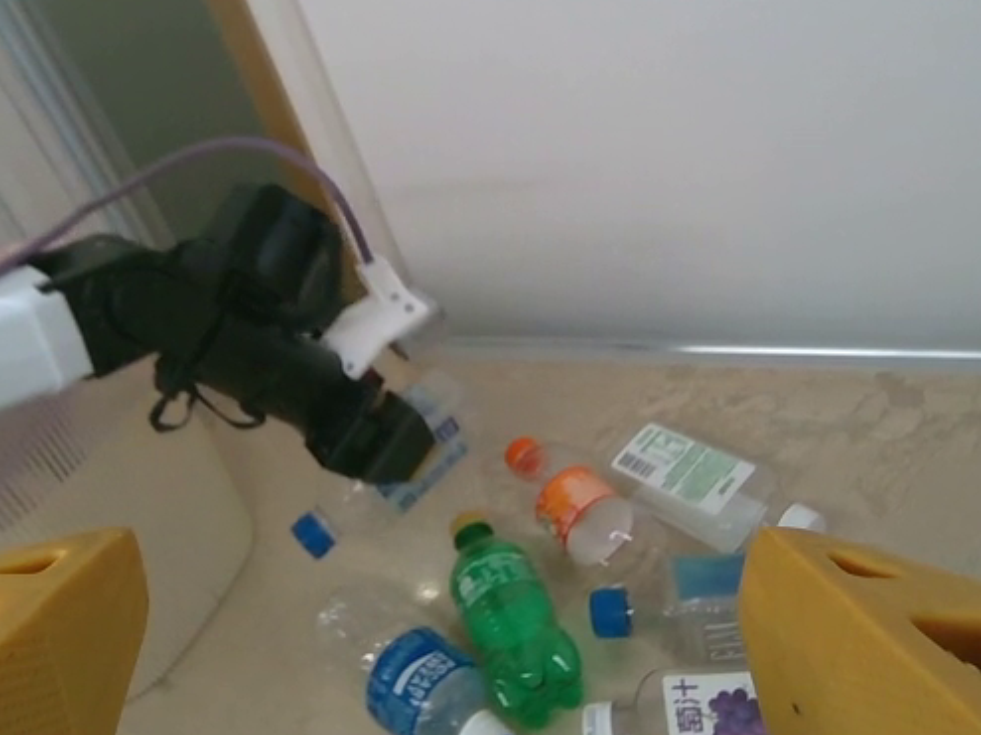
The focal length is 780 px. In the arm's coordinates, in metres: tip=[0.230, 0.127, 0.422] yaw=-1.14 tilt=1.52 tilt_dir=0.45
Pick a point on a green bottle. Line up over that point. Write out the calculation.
Green bottle: at (531, 664)
Spot straight below the gripper: below the picture
Offset right in the picture ≈ -0.066 m
Offset up in the picture ≈ 0.233 m
Picture right, in the arm's axes = (cos(yaw), sin(yaw)) = (cos(-1.14), sin(-1.14)) = (0.418, -0.909)
Picture up, in the arm's axes = (-sin(yaw), cos(yaw)) = (0.909, 0.418)
Move = offset right × picture right + offset up × picture up = -0.066 × (0.418, -0.909) + 0.233 × (0.909, 0.418) = (0.184, 0.157) m
New position = tip + move = (0.230, 0.127) + (0.184, 0.157) = (0.414, 0.284) m
Length of the move = √(0.184² + 0.157²) = 0.242 m
Lined up to begin with (within 0.02 m)? 0.242 ≥ 0.02, so no
